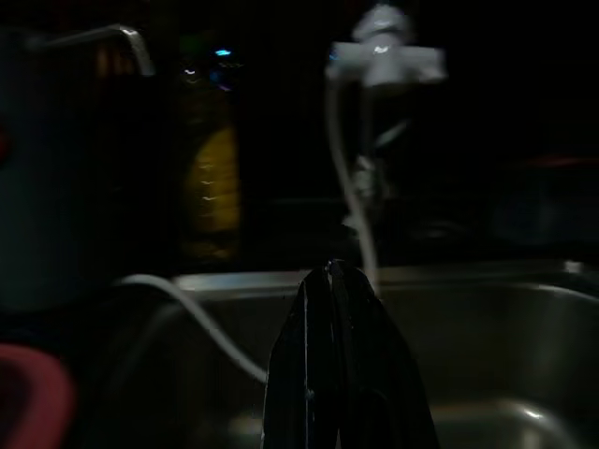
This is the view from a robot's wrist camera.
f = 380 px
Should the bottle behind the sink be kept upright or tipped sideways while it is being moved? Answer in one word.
Upright
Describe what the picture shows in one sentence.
A dark, blurry view of a metal sink with a white tap fitting and pale hoses, a bottle with yellow on it behind the sink, and a dark gripper in front.
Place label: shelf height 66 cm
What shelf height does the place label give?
66 cm
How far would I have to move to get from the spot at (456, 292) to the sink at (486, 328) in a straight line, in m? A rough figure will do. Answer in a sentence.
Between the spot at (456, 292) and the sink at (486, 328), the distance is 0.06 meters.
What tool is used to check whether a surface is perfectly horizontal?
A spirit level
